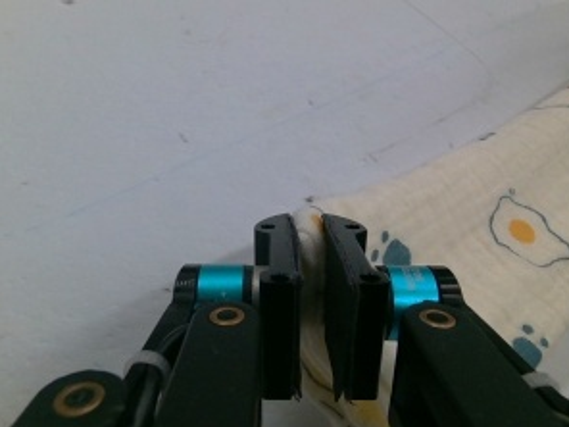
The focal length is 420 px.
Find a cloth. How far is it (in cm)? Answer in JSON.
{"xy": [529, 210], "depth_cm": 16.6}
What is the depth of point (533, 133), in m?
0.186
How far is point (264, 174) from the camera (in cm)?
16.7
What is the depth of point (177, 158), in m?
0.162
